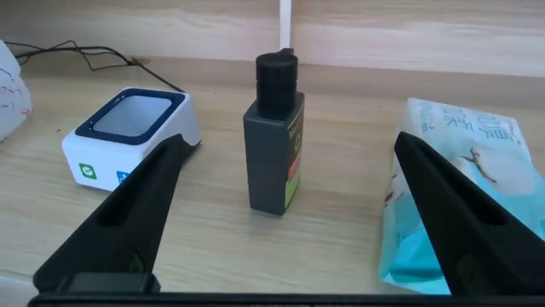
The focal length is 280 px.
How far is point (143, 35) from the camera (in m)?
0.612
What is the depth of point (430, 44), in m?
0.507
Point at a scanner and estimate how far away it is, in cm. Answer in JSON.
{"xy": [128, 136], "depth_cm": 26.8}
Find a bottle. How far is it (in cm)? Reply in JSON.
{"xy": [274, 146], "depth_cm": 21.3}
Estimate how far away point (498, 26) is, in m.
0.465
